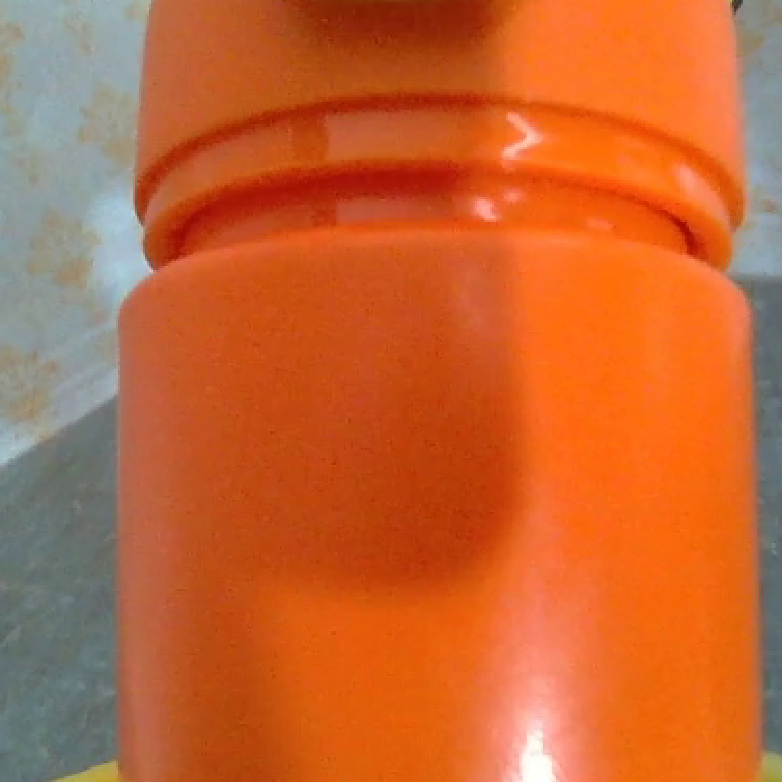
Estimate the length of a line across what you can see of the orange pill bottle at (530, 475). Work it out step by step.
Physical size ≈ 4.8 cm
Endpoints: (119, 475), (753, 475)
Apparent size = 753 - 119 = 634 px
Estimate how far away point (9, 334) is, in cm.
50.3
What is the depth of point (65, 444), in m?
0.515
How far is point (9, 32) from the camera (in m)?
0.477
